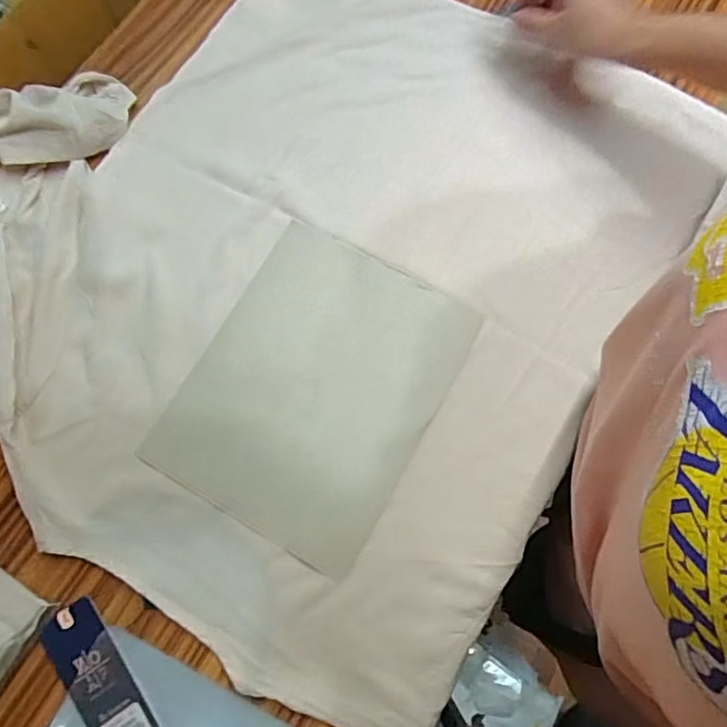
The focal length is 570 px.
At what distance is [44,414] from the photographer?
0.478 meters

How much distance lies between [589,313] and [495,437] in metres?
0.143

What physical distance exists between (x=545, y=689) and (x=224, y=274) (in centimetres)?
110.3

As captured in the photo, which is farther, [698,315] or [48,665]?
[48,665]

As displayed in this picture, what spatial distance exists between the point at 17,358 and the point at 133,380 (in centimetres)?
10.0

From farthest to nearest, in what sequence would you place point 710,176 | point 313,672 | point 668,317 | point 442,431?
point 710,176 > point 442,431 > point 313,672 > point 668,317

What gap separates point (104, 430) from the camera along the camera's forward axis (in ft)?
1.564

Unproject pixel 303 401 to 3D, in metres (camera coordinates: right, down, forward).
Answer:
(-0.051, 0.032, 0.485)

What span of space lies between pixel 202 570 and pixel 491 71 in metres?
0.548

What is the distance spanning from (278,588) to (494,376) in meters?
0.249

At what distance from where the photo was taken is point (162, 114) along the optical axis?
0.561 meters

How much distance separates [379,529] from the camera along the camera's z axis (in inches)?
17.85

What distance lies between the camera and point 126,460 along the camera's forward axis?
472mm

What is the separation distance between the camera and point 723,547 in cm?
19.5

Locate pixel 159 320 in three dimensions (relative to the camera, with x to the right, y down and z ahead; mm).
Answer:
(-183, -39, 503)

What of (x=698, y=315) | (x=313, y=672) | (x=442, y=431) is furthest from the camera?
(x=442, y=431)

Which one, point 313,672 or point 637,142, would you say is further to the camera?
point 637,142

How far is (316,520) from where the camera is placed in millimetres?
455

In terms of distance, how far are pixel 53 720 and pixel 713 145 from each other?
2.453ft

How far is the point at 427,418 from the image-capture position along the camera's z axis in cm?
48.5

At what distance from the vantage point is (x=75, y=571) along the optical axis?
0.444m

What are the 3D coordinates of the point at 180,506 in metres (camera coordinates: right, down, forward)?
(-0.150, 0.117, 0.463)

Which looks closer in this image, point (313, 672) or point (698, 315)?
point (698, 315)
